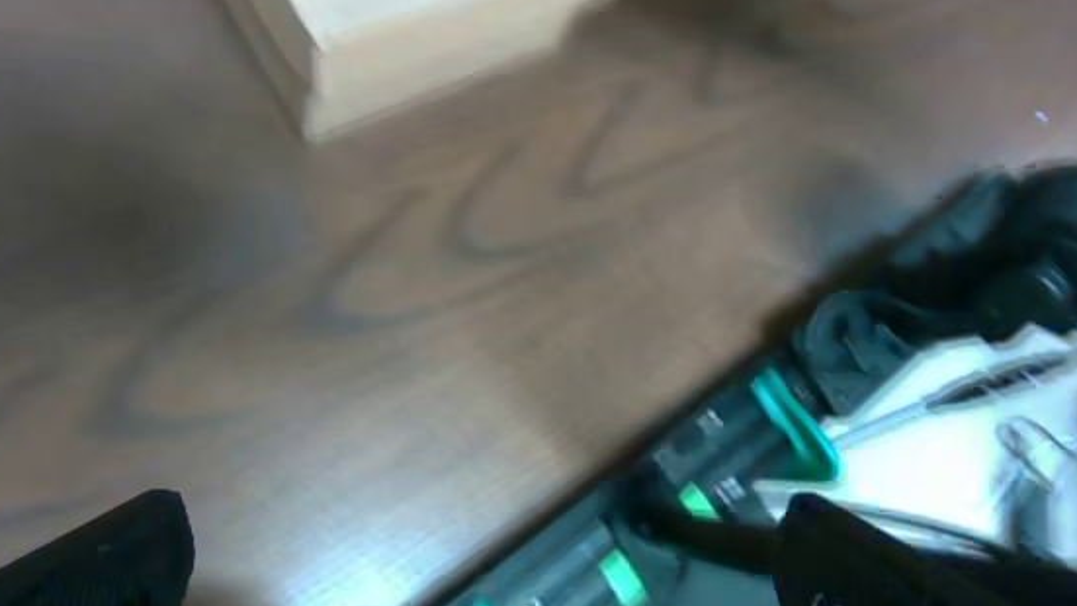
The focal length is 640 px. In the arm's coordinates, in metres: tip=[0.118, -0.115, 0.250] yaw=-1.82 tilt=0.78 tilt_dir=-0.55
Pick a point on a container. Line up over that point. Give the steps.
Container: pixel (415, 20)
Spot straight below the gripper: (337, 496)
Gap right in the image ~ 0.012 m
Gap up in the image ~ 0.221 m
Image right, in the arm's axes = (cos(yaw), sin(yaw)) = (cos(-1.82), sin(-1.82)) = (-0.247, -0.969)
Image up, in the arm's axes = (-sin(yaw), cos(yaw)) = (0.969, -0.247)
Move = gap right * image right + gap up * image up = 0.012 * (-0.247, -0.969) + 0.221 * (0.969, -0.247) = (0.211, -0.066) m
Goal = tip + move = (0.118, -0.115) + (0.211, -0.066) = (0.329, -0.181) m
Distance to move = sqrt(0.211**2 + (-0.066)**2) = 0.221 m
Lined up to begin with (within 0.02 m)? 0.221 >= 0.02, so no
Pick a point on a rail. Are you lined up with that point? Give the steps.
Rail: pixel (632, 556)
Spot straight below the gripper: (337, 496)
Gap right in the image ~ 0.164 m
Gap up in the image ~ -0.031 m
Image right, in the arm's axes = (cos(yaw), sin(yaw)) = (cos(-1.82), sin(-1.82)) = (-0.247, -0.969)
Image up, in the arm's axes = (-sin(yaw), cos(yaw)) = (0.969, -0.247)
Move = gap right * image right + gap up * image up = 0.164 * (-0.247, -0.969) + (-0.031) * (0.969, -0.247) = (-0.071, -0.151) m
Goal = tip + move = (0.118, -0.115) + (-0.071, -0.151) = (0.047, -0.266) m
Distance to move = sqrt((-0.071)**2 + (-0.151)**2) = 0.167 m
Lined up (within 0.02 m)? 0.167 >= 0.02, so no
